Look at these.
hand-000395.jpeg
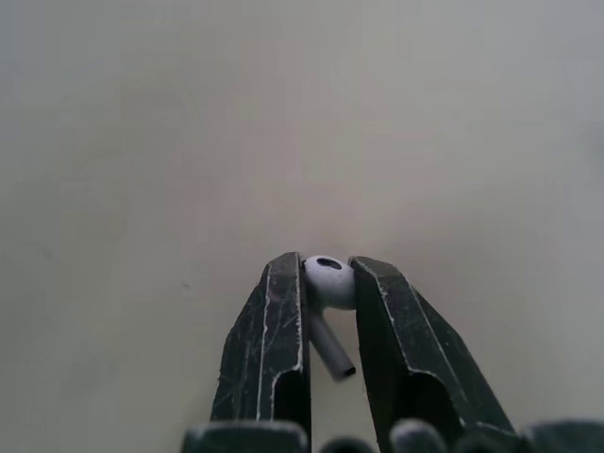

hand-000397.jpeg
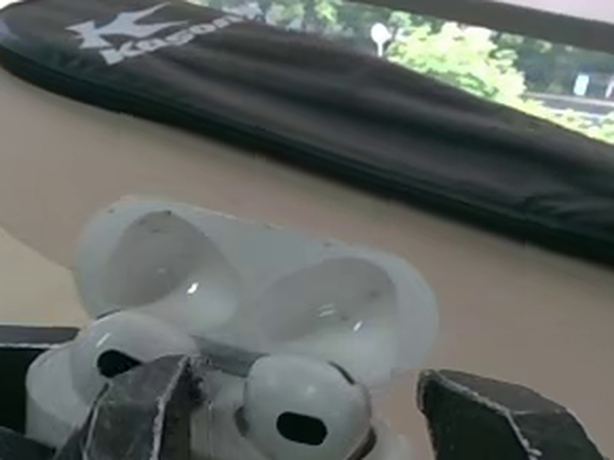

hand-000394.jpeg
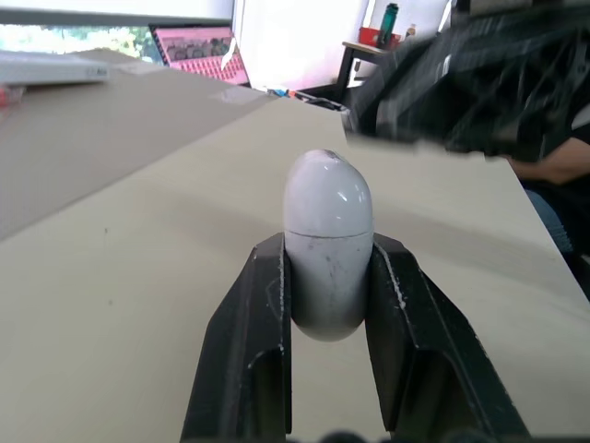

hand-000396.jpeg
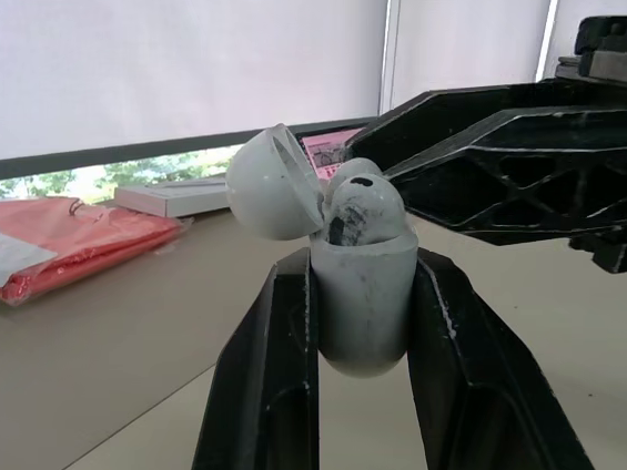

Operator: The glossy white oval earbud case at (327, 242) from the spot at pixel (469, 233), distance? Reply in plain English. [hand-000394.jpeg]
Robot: The segment joining the glossy white oval earbud case at (327, 242) and the spot at pixel (469, 233) has a length of 29.3 cm.
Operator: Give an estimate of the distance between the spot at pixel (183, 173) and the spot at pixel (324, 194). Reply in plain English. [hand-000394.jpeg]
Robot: The vector from the spot at pixel (183, 173) to the spot at pixel (324, 194) has a length of 26.9 cm.
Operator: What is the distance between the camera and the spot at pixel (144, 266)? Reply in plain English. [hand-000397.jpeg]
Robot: The spot at pixel (144, 266) appears at a camera distance of 11.3 cm.
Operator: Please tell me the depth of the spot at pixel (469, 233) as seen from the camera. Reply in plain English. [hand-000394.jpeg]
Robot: As far as I can tell, the spot at pixel (469, 233) is 32.6 cm from the camera.
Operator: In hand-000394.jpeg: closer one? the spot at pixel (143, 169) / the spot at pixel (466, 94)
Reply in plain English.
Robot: Between the spot at pixel (466, 94) and the spot at pixel (143, 169), the nearer to the camera turns out to be the spot at pixel (466, 94).
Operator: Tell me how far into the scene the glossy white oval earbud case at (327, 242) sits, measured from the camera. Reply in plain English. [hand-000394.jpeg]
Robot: The z-distance from the camera to the glossy white oval earbud case at (327, 242) is 7.5 cm.
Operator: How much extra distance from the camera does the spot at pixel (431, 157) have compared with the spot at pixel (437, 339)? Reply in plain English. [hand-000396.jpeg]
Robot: The distance from the camera to the spot at pixel (431, 157) minus the distance to the spot at pixel (437, 339) comes out to 2.3 cm.
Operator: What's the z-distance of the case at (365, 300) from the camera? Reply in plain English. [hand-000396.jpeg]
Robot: The case at (365, 300) has a depth from the camera of 7.6 cm.
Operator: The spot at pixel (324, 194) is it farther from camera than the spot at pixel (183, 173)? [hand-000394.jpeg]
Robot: Nope
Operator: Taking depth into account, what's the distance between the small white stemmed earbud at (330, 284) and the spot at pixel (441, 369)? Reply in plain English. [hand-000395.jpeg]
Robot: The estimated distance from the spot at pixel (441, 369) to the small white stemmed earbud at (330, 284) is 3.6 cm.
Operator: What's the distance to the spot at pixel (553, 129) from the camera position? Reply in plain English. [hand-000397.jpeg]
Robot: As far as I can tell, the spot at pixel (553, 129) is 54.4 cm from the camera.
